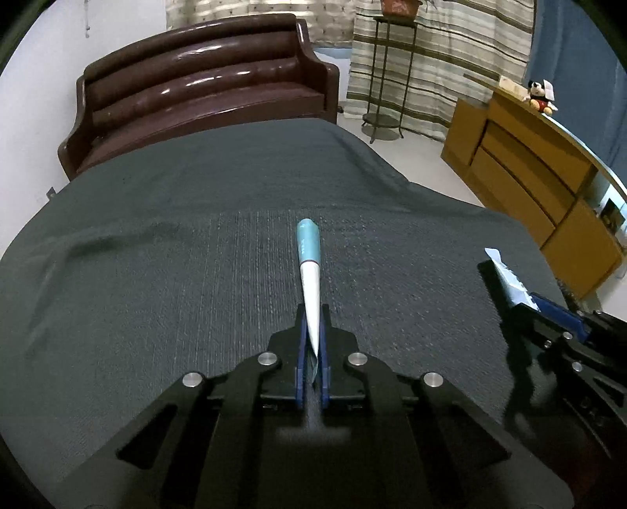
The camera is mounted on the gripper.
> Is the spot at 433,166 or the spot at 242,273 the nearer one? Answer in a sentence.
The closer one is the spot at 242,273.
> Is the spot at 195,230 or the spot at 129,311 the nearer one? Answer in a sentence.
The closer one is the spot at 129,311.
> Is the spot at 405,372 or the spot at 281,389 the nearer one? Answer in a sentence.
The closer one is the spot at 281,389.
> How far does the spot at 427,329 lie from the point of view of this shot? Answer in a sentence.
Its depth is about 0.128 m.
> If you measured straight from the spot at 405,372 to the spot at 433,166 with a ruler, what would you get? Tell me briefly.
roughly 1.615 m
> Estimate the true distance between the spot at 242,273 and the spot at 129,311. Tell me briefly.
Looks like 0.086 m.
